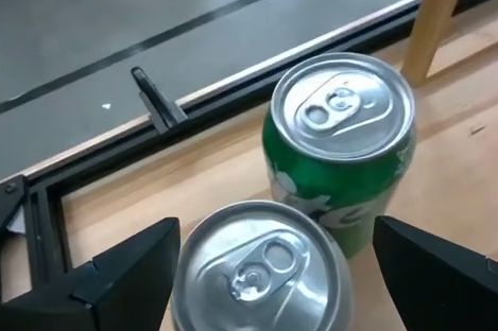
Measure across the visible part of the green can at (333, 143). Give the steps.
Real size ~ 5.8 cm
Edge pixels: (269, 111), (402, 178)
Size in pixels = sqrt((402 - 269)**2 + (178 - 111)**2) = 149 px
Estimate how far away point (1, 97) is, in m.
1.63
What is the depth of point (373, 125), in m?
0.12
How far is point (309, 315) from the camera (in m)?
0.10
